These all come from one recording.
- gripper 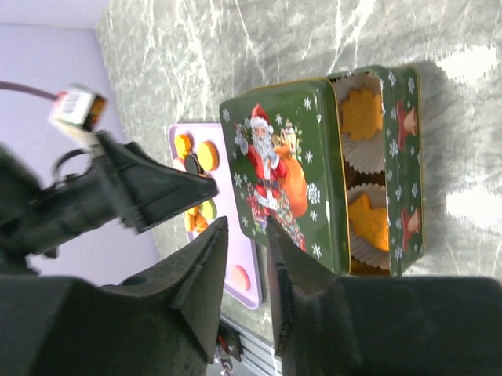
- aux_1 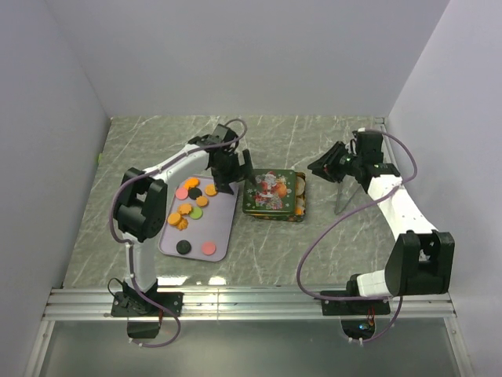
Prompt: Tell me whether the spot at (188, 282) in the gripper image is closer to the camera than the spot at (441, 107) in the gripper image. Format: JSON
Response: {"answer": true}

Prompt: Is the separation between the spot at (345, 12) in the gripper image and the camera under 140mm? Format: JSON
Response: {"answer": false}

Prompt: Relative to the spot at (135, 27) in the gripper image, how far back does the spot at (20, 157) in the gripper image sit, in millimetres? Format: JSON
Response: {"answer_mm": 118}

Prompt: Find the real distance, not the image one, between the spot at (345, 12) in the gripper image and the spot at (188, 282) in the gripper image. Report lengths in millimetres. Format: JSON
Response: {"answer_mm": 272}

